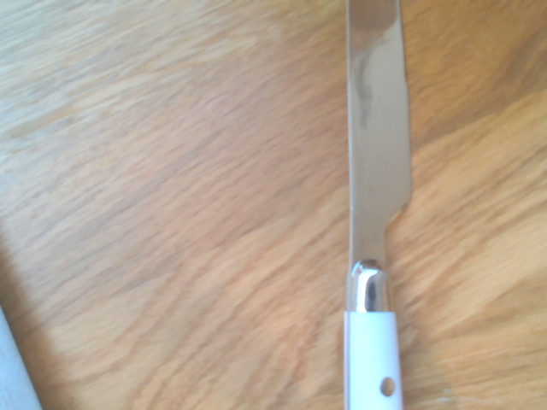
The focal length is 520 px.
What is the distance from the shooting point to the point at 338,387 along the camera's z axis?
154mm

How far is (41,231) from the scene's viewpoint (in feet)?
0.517

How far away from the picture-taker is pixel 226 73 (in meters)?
0.165

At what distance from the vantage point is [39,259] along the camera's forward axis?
157 mm

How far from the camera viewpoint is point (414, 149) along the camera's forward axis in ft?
0.539

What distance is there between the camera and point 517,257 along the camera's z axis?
6.33 inches

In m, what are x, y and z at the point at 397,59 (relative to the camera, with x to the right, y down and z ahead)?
(0.040, -0.045, 0.168)

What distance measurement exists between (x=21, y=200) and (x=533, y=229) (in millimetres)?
157

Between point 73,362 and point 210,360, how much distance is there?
40mm

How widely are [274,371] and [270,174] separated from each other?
5.9 cm

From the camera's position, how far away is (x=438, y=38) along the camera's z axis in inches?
6.66

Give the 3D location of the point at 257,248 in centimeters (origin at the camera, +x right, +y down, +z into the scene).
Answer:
(-0.5, 1.5, 15.9)

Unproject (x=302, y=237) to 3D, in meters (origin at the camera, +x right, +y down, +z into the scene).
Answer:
(0.009, 0.011, 0.159)

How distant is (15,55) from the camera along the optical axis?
16.4 centimetres

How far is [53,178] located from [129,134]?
1.04 inches

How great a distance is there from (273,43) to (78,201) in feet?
0.259

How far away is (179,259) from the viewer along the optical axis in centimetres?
15.8

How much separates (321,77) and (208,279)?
0.073 m
